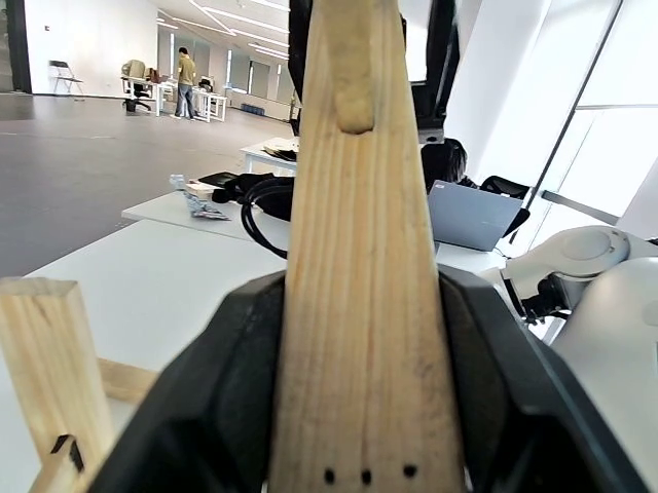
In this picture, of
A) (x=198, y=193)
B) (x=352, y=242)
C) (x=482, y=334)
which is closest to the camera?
(x=482, y=334)

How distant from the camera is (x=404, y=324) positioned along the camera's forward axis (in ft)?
0.251

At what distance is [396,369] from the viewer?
72mm

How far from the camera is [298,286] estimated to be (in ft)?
0.274

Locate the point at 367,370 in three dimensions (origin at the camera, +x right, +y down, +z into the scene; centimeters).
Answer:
(0.6, 2.5, 7.3)

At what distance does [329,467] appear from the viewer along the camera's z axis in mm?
66

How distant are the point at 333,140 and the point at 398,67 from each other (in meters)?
0.040

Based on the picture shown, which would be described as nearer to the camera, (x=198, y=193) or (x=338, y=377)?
(x=338, y=377)

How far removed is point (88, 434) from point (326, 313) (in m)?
0.219

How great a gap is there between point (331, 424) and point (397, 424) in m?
0.014

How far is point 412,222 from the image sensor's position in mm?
89

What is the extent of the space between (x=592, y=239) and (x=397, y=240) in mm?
337

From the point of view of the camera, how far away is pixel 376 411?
0.069 m

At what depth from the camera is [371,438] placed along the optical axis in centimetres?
6.7

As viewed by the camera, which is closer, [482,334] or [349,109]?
[482,334]

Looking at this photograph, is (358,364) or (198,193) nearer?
(358,364)

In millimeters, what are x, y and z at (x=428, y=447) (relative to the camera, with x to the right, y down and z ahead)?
(18, 39, 66)

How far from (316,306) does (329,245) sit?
18mm

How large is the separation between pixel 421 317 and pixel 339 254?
28 millimetres

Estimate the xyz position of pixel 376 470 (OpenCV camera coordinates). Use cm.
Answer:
(0.7, 4.3, 6.5)

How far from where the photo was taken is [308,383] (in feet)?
0.238

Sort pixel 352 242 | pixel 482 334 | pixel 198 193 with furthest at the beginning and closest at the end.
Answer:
pixel 198 193 → pixel 352 242 → pixel 482 334

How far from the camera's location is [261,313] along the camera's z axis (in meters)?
0.069
